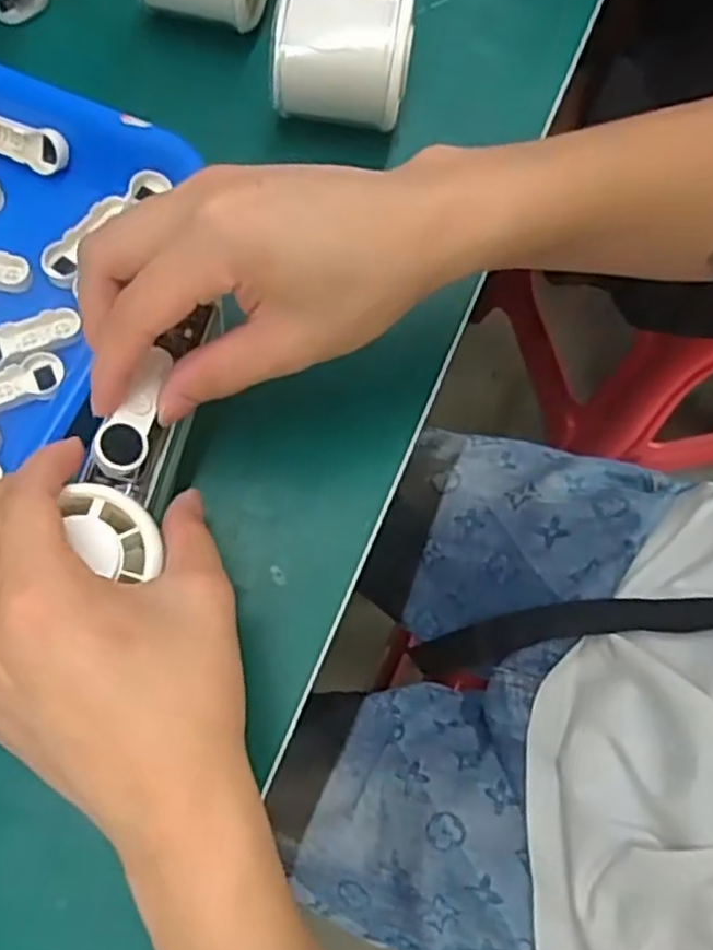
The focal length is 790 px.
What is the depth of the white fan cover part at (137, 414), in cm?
28.9
